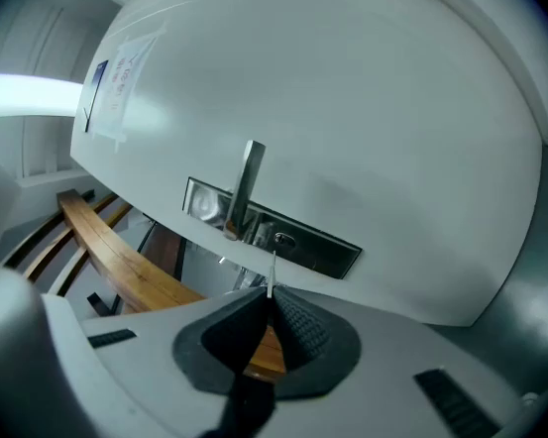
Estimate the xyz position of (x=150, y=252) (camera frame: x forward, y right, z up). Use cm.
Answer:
(70.8, -71.7, -19.7)

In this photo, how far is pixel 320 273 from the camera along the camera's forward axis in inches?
10.72

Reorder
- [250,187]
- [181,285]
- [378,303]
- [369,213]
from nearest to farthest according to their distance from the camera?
[250,187] → [369,213] → [378,303] → [181,285]

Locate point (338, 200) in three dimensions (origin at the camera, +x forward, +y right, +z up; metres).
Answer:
(0.228, 0.103, 0.029)

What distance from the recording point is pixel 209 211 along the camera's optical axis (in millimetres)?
264

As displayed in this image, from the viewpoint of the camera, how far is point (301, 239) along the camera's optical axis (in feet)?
0.823

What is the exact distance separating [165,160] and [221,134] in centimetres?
13.8

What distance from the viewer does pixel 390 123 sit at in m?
0.177

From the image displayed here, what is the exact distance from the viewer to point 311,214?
241 mm

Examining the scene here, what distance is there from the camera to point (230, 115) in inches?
8.37

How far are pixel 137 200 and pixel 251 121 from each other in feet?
1.129

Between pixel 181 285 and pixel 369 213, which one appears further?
pixel 181 285

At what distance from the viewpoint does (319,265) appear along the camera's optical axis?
0.261m

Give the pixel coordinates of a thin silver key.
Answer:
(271, 281)

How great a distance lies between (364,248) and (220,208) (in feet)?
0.875

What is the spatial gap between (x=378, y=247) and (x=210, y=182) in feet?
1.062

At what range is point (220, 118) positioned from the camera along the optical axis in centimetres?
21.6

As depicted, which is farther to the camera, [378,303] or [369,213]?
[378,303]
